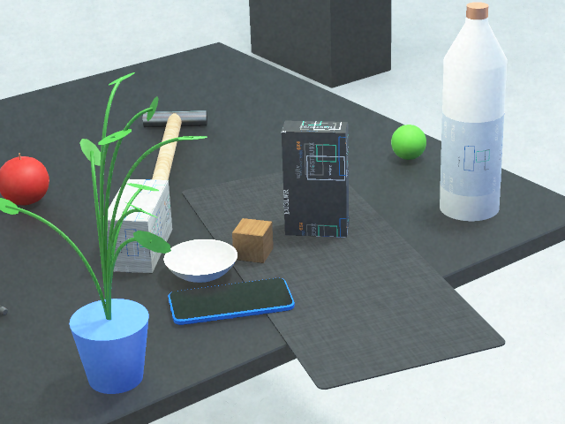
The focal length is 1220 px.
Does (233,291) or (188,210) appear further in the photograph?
(188,210)

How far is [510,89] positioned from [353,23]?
58.0 cm

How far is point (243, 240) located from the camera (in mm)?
1671

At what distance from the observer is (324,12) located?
410.9 cm

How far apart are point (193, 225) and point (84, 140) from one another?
0.415 m

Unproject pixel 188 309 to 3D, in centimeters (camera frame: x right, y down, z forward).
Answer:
(-12.1, 12.5, 156.1)

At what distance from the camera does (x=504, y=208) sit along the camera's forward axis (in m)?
1.807

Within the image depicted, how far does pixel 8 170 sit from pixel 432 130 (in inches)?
87.21

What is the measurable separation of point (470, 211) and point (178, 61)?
0.870 m

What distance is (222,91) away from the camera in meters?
2.274

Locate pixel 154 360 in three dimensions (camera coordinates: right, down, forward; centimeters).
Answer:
(-15.6, 18.0, 147.8)

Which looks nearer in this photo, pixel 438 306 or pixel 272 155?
pixel 438 306

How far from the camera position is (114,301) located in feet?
4.740

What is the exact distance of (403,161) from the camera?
1.970 m

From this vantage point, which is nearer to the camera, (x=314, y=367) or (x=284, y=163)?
(x=314, y=367)

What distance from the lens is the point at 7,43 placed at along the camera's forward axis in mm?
4753

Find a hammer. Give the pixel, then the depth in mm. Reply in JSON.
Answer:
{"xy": [171, 132], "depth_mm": 2045}

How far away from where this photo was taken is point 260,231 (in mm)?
1668

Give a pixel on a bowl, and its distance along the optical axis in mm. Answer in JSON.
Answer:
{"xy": [200, 260], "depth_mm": 1687}
